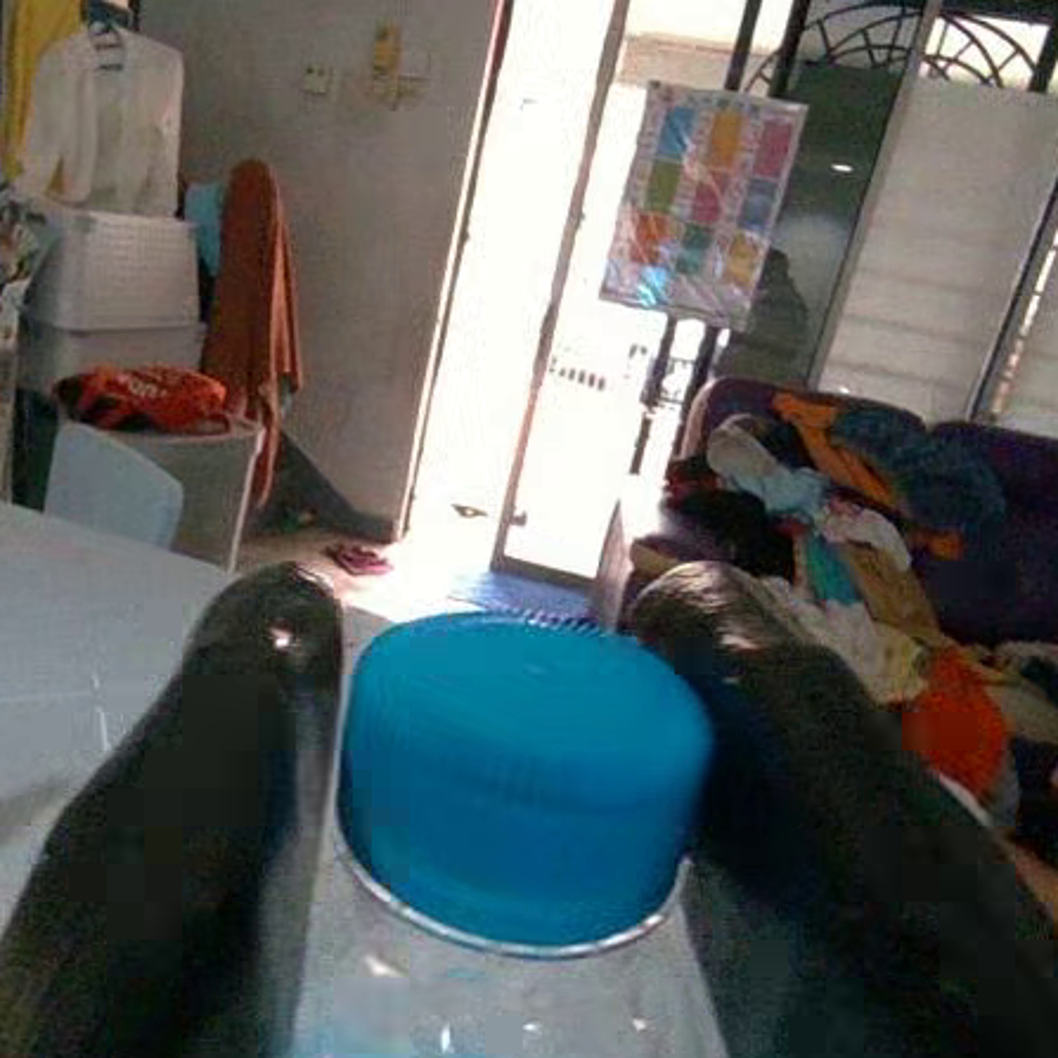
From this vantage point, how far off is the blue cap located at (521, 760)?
It's 7.0cm away.
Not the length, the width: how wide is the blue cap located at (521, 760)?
2.8cm
